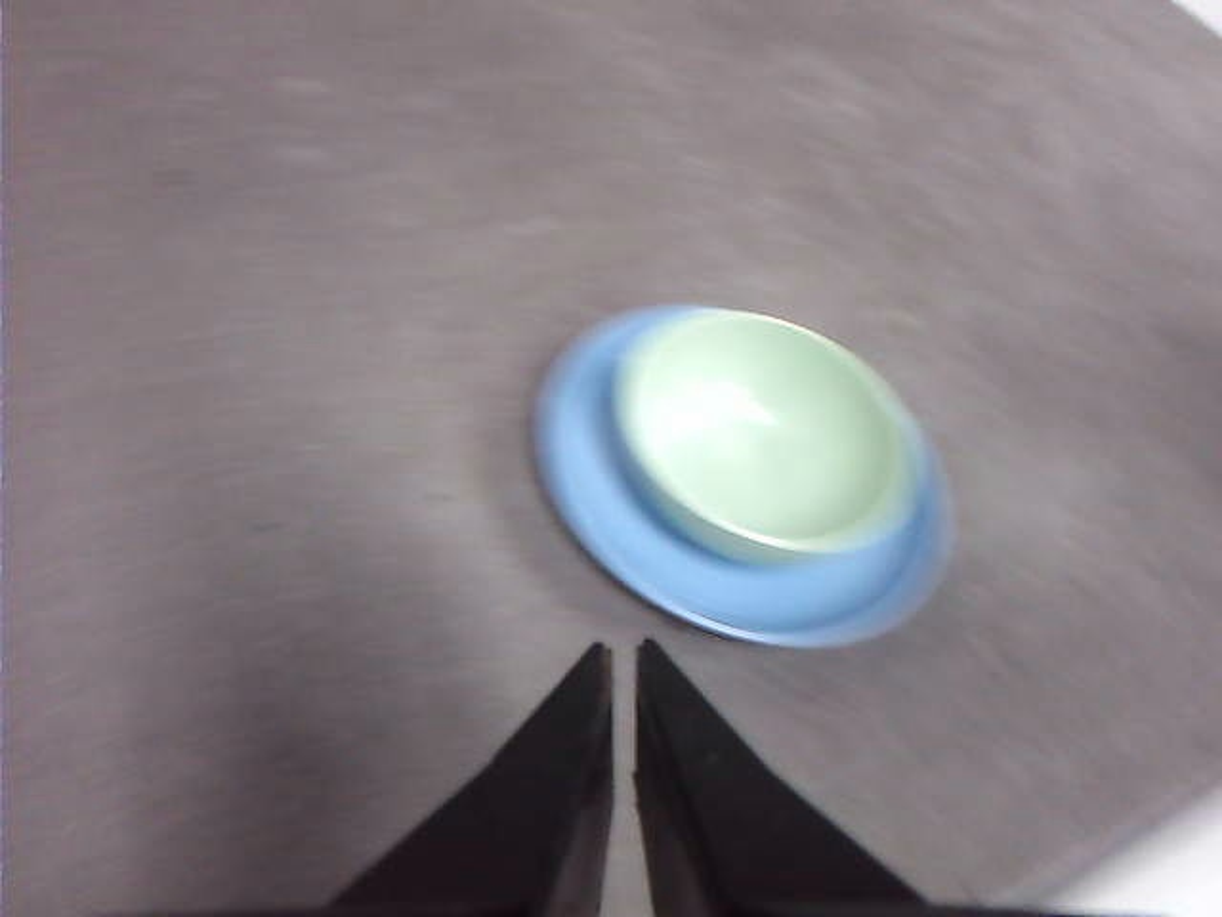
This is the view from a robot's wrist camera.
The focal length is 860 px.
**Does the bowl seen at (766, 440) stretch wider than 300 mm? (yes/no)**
no

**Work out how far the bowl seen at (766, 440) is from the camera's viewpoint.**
461 mm

